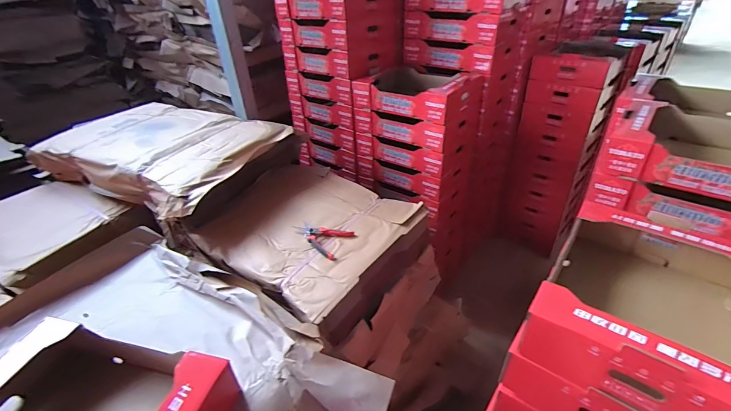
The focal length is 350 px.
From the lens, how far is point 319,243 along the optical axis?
3.235 ft

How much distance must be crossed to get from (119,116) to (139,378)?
1173 mm

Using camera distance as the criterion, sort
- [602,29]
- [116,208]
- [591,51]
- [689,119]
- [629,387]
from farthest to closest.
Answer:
[602,29] → [591,51] → [116,208] → [689,119] → [629,387]

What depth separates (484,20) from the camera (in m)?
1.242

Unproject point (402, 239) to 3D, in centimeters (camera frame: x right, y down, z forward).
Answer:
(11.0, 10.1, 103.5)

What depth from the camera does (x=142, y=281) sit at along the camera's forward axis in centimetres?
91.0

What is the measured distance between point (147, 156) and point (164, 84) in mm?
1556

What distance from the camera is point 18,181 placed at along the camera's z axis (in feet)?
4.031

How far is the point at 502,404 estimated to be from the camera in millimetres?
671

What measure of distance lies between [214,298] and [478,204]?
4.363ft

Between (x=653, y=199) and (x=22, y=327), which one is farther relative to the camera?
(x=653, y=199)

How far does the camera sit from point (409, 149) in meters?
1.333

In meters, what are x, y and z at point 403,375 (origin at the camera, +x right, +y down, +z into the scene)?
(0.132, 0.594, 1.222)

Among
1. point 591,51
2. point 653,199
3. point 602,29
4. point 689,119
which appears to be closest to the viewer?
point 653,199

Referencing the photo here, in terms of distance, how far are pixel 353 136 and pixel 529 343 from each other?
109.4cm

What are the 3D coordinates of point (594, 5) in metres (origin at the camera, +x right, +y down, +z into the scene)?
(1.149, -1.003, 1.751)

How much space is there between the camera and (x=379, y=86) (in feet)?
4.773

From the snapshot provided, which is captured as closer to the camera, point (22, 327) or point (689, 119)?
point (22, 327)

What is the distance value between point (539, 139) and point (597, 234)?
3.475ft

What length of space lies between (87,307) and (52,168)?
604 mm

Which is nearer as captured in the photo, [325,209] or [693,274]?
[693,274]

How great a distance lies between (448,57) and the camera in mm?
1384

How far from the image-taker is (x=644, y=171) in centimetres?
81.8
